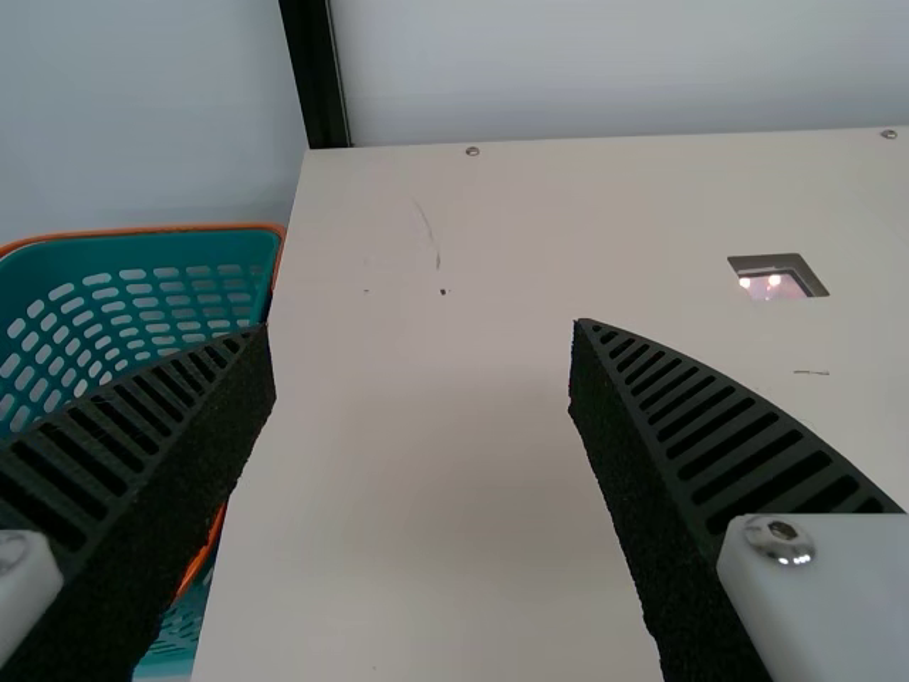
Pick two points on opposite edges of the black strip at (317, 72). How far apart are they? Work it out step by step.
Physical span: about 4.1 cm
Opposite edges: (294, 77), (337, 69)
Span in pixels = sqrt((337 - 294)^2 + (77 - 69)^2) = 44 px
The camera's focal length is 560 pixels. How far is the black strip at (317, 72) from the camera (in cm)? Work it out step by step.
Depth = focal length * physical span / span in pixels = 560 * 4.1 / 44 = 52.2 cm
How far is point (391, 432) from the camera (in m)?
0.341
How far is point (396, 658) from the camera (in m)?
0.260
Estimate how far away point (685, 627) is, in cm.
7.8
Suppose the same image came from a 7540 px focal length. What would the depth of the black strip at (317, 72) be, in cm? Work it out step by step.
Depth = focal length * physical span / span in pixels = 7540 * 4.1 / 44 = 702.6 cm
